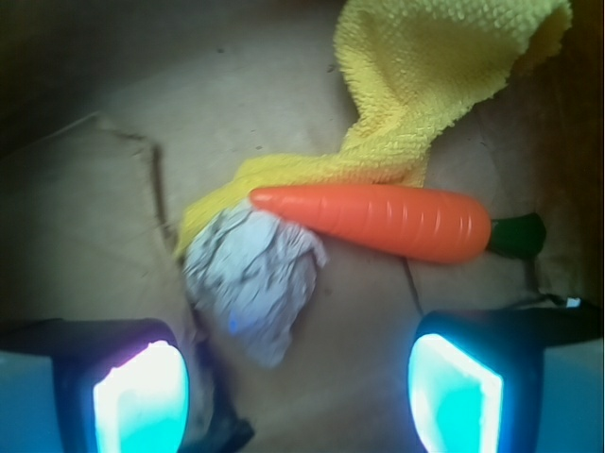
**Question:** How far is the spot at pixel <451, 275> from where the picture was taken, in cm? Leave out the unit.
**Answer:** 14.3

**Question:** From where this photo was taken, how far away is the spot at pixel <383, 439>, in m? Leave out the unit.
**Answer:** 0.140

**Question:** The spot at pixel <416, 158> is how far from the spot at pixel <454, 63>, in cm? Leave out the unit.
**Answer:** 3.3

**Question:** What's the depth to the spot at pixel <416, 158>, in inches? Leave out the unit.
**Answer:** 4.5

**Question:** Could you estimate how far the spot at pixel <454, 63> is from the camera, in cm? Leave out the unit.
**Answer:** 9.3

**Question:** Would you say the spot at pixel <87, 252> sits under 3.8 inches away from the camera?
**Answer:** No.

